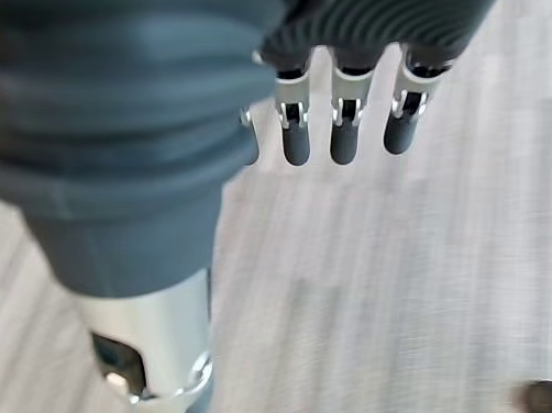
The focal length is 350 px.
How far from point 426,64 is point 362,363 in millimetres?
519

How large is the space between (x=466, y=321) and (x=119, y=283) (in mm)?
606

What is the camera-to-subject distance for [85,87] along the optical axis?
42 mm

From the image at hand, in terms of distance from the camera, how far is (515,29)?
0.718m

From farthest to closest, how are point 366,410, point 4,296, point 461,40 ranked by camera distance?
1. point 4,296
2. point 366,410
3. point 461,40

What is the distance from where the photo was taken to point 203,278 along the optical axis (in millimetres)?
70

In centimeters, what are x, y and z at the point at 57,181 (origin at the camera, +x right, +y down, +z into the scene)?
(-2.9, -0.3, 4.6)

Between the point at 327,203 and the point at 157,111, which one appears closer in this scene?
the point at 157,111

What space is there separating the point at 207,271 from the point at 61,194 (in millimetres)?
31

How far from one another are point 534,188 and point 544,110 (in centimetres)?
16.0

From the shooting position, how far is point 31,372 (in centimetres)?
66.9

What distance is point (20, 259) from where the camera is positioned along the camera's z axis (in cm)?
78.9

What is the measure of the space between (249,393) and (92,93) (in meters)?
0.600

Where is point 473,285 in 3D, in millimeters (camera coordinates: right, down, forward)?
(320, 128, 556)

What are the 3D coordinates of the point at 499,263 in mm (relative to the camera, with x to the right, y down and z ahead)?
(363, 93, 559)

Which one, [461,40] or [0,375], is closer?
[461,40]

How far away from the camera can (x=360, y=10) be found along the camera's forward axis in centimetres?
6.4

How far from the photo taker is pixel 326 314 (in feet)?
1.867

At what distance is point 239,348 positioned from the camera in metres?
0.580

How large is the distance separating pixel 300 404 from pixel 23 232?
73.9 centimetres

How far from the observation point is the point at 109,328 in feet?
0.219

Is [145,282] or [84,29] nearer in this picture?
[84,29]

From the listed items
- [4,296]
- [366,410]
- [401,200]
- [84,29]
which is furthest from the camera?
[4,296]
